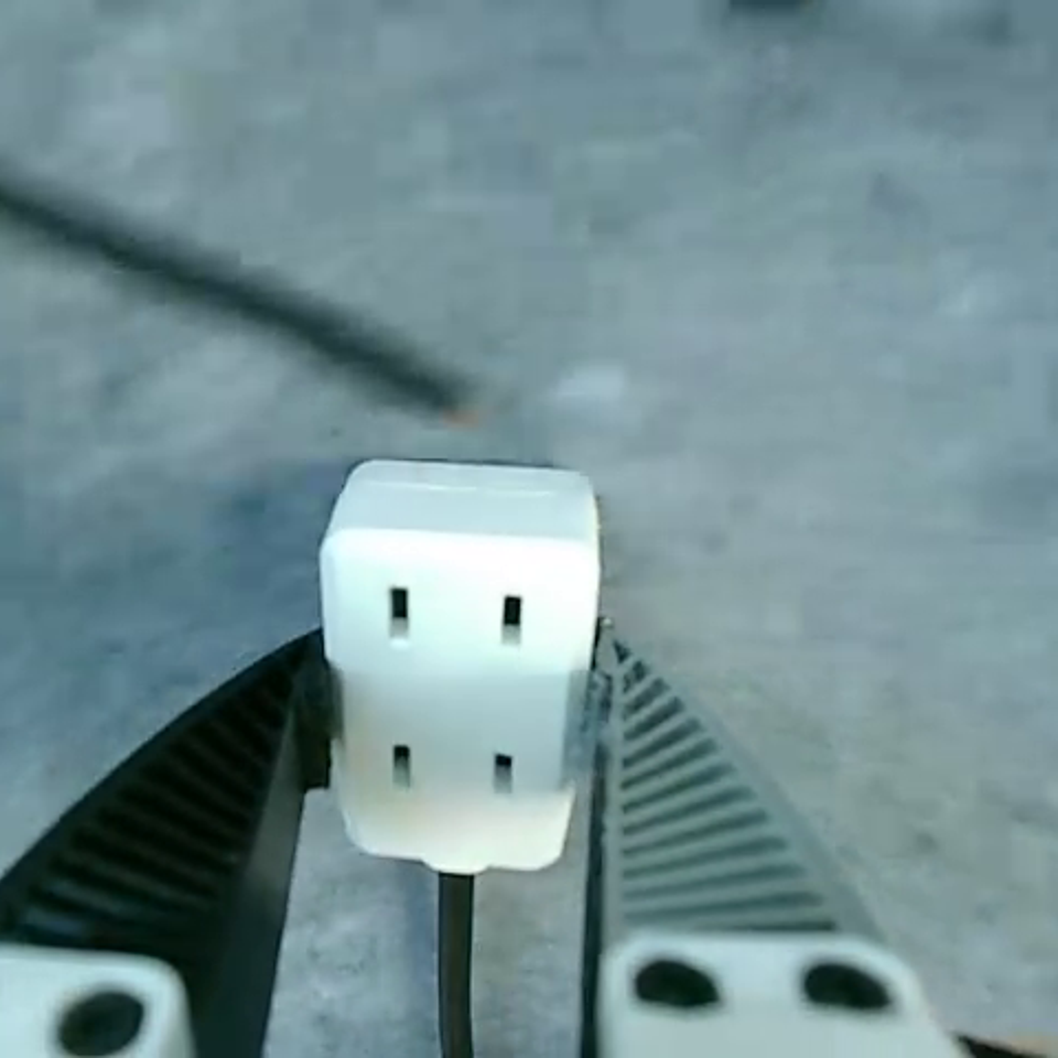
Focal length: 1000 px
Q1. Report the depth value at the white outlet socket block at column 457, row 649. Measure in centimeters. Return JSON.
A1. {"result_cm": 12.9}

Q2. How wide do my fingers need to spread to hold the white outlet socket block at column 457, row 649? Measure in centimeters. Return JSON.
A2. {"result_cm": 3.3}

